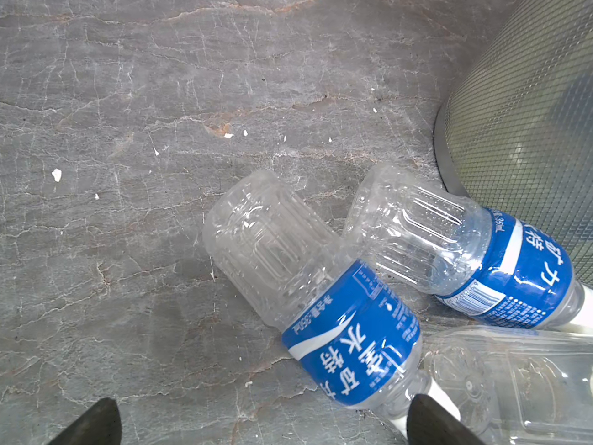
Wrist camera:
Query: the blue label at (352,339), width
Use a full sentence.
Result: The estimated width of the blue label at (352,339) is 5.7 cm.
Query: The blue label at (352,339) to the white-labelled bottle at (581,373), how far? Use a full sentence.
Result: From the blue label at (352,339) to the white-labelled bottle at (581,373) it is 13.2 cm.
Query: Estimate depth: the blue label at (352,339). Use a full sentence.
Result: The distance between the camera and the blue label at (352,339) comes out to 14.4 cm.
